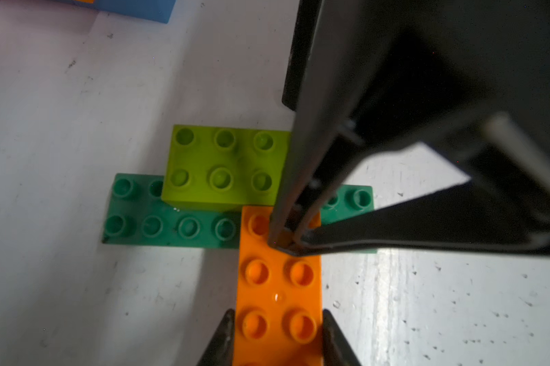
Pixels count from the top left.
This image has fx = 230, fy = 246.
- the move, not forward, that aims the claw at the dark green brick at (171, 229)?
- left by 1.9 in; up by 1.0 in
- pointing at the lime brick at (220, 162): required horizontal and vertical move
- left by 0.9 in; up by 2.1 in
- Give the vertical distance between the gripper's pointing direction and the orange brick at (278, 272) in the hand-mounted camera view.
- up by 0.9 in
- If we only count the gripper's forward direction, how far is the lime brick at (220, 162) from the fingertips?
- 1.1 in
- how far is the dark green brick at (171, 229) in front of gripper along the direction its pointing
- 1.0 in
